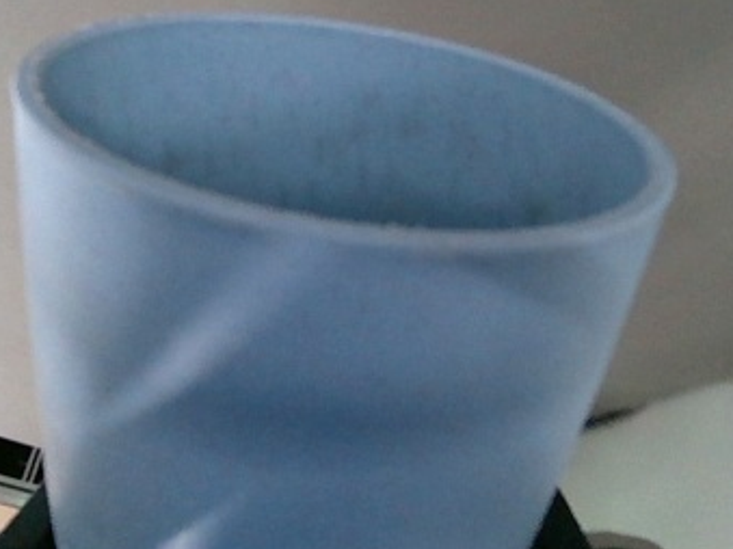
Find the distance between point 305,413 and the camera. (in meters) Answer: approx. 0.078 meters
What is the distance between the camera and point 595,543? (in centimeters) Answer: approx. 12.1 centimeters
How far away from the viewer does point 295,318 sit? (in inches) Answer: approx. 2.9 inches
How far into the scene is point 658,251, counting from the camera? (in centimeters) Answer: approx. 75.4 centimeters
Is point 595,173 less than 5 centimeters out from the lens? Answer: no
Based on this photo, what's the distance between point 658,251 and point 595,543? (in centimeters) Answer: approx. 67.6 centimeters
